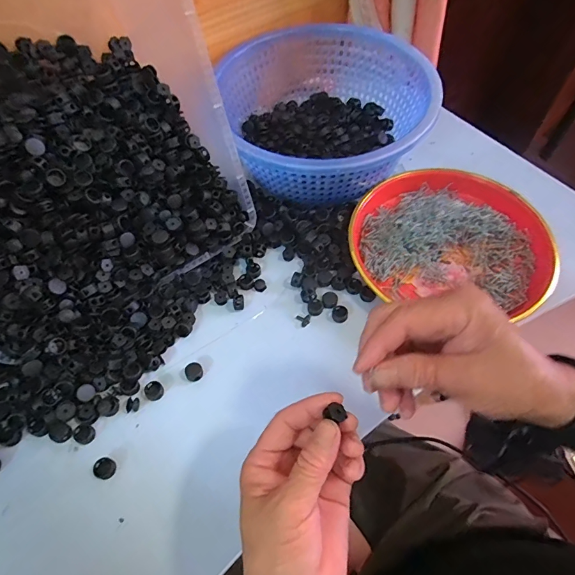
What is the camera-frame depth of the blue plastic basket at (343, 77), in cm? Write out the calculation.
Edge pixels: (217, 86), (442, 86)
Real size across the view ≈ 29.1 cm
Size in the image = 442 − 217 = 225 px
Focal length ≈ 400 px
Distance from the camera = focal length × real size / size in the image = 400 × 29.1 / 225 = 51.7 cm
